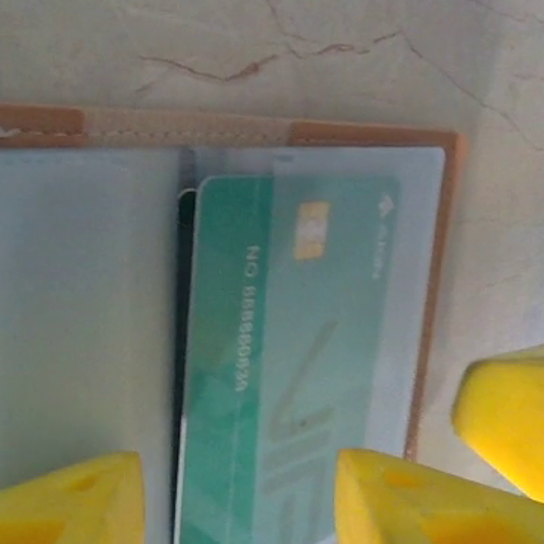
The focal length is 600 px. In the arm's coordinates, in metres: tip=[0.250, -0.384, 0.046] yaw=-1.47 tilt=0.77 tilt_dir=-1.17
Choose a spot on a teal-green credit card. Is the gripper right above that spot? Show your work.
Teal-green credit card: at (280, 363)
Where the gripper would land: (183, 447)
Error right in the picture ≈ 0.023 m
Error up in the picture ≈ 0.009 m
Picture right, in the arm's axes = (cos(yaw), sin(yaw)) = (cos(-1.47), sin(-1.47)) = (0.101, -0.995)
Picture up, in the arm's axes = (-sin(yaw), cos(yaw)) = (0.995, 0.101)
Move = error right × picture right + error up × picture up = 0.023 × (0.101, -0.995) + 0.009 × (0.995, 0.101) = (0.011, -0.022) m
New position = tip + move = (0.250, -0.384) + (0.011, -0.022) = (0.261, -0.406) m
Distance to move = √(0.011² + (-0.022)²) = 0.025 m
Lined up (within 0.02 m)? 0.025 ≥ 0.02, so no
